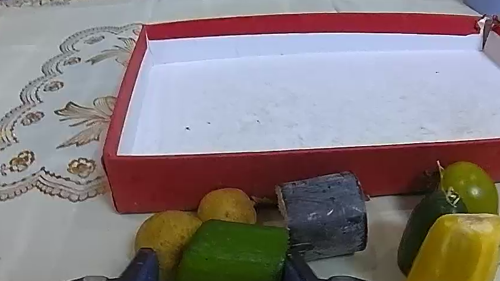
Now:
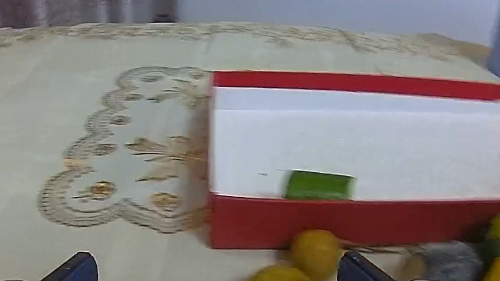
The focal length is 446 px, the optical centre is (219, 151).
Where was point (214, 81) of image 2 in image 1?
[146, 35]
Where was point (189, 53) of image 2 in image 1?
[137, 10]
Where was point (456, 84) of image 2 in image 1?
[418, 17]
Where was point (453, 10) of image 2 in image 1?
out of view
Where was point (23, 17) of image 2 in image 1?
out of view
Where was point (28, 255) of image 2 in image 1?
out of view
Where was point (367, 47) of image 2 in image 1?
out of view
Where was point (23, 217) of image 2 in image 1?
out of view
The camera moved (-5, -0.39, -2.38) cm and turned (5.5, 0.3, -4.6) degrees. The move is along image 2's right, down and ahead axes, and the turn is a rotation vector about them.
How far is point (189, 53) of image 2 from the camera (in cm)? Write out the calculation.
In image 1: (137, 10)
Lens distortion: too large to triangulate
Depth: about 53.9 cm
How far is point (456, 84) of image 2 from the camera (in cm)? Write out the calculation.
In image 1: (418, 17)
Lens distortion: too large to triangulate
Depth: about 38.9 cm
